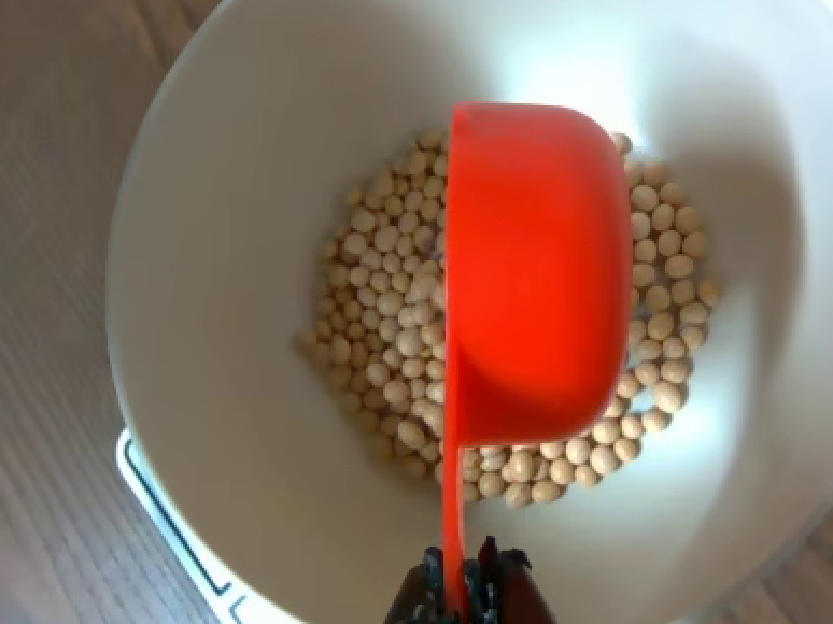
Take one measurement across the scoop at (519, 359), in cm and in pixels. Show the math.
Actual span ~ 2.8 cm
Endpoints: (447, 359), (624, 361)
Span in the image = sqrt((624 - 447)**2 + (361 - 359)**2) = 177 px
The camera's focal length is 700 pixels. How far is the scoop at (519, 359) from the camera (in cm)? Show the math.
Depth = focal length * actual span / span in the image = 700 * 2.8 / 177 = 11.1 cm
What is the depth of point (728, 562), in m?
0.126
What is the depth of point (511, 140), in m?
0.110
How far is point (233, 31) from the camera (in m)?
0.164
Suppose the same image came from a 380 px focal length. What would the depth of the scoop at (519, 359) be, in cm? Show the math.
Depth = focal length * actual span / span in the image = 380 * 2.8 / 177 = 6.0 cm
